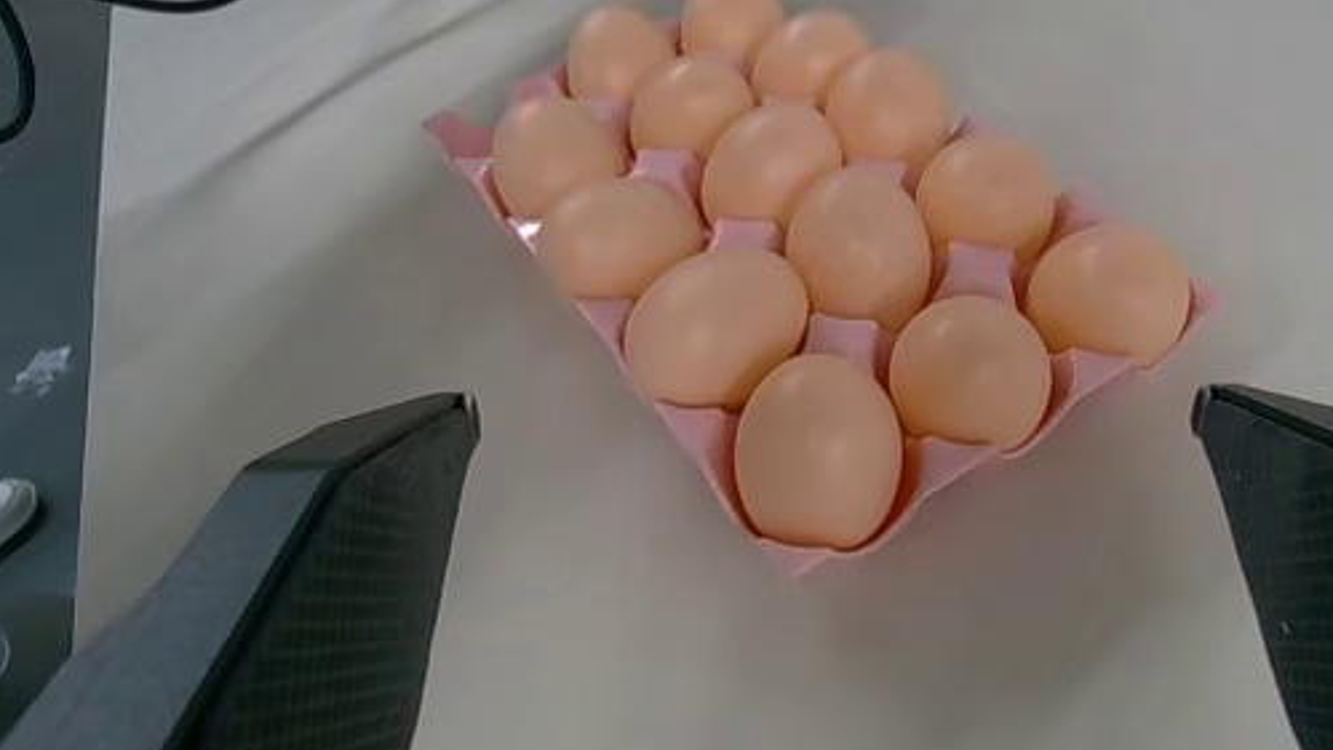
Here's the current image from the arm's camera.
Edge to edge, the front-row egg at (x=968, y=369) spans 4 centimeters.
